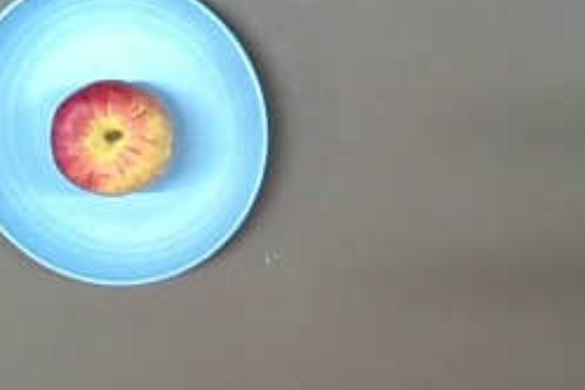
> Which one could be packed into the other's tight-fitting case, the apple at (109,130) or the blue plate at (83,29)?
The apple
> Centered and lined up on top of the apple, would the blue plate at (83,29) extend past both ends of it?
Yes
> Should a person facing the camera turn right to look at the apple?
Yes
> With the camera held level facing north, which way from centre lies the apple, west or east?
West
